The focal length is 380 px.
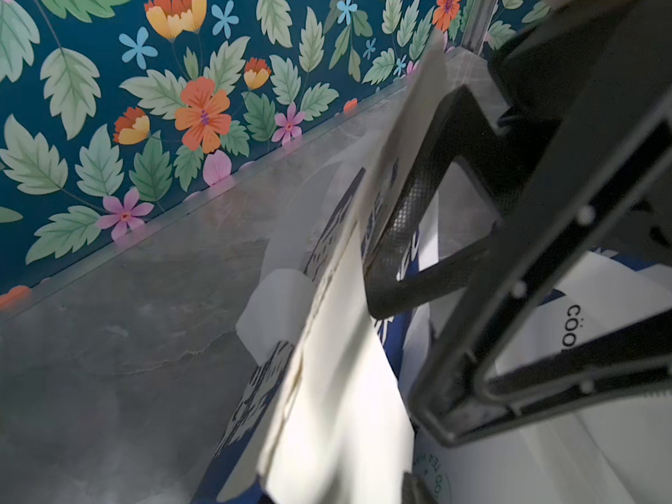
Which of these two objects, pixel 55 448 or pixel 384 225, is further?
pixel 55 448

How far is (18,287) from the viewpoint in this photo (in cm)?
39.3

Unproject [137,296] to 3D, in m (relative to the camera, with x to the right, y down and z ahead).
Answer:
(-0.204, 0.045, 0.404)

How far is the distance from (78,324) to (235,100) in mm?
277

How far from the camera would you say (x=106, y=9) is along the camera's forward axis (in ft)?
1.073

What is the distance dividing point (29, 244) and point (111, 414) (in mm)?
176

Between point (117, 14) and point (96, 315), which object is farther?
point (96, 315)

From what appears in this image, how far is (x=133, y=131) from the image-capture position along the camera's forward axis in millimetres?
396

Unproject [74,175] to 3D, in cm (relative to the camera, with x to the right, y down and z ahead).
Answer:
(-24.4, -6.6, 37.6)

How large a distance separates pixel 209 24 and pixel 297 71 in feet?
0.435

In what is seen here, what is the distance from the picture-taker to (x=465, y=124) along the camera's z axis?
135 millimetres

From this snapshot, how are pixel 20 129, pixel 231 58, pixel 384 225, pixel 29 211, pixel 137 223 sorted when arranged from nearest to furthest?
pixel 384 225, pixel 20 129, pixel 29 211, pixel 231 58, pixel 137 223

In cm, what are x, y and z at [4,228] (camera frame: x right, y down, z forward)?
(-29.5, -1.9, 35.6)

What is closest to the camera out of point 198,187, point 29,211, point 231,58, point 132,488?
point 132,488

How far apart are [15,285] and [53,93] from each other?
0.603 feet

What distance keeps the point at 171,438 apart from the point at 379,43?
1.801 feet

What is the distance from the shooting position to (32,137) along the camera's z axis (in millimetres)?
335

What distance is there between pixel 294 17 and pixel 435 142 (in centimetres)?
39.3

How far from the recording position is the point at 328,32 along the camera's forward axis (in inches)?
19.83

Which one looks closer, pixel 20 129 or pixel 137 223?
pixel 20 129

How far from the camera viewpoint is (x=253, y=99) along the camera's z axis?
476 millimetres

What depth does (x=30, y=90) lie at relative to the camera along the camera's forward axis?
1.044 ft

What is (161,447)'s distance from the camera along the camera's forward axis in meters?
0.318
